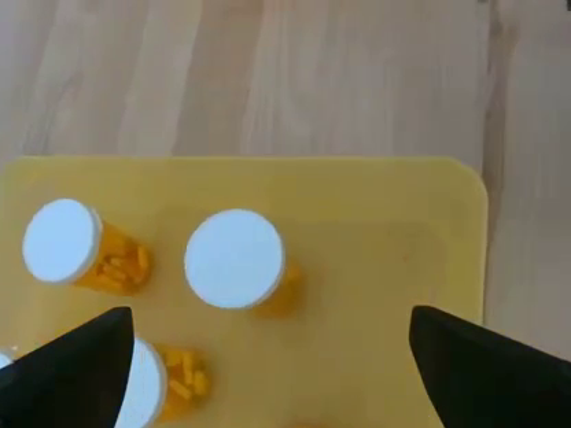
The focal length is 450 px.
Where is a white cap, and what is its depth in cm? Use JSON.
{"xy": [235, 254], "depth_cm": 19.2}
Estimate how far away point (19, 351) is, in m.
0.299
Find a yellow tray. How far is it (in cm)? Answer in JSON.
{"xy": [378, 218], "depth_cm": 24.3}
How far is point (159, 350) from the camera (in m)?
0.259
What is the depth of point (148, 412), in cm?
18.7
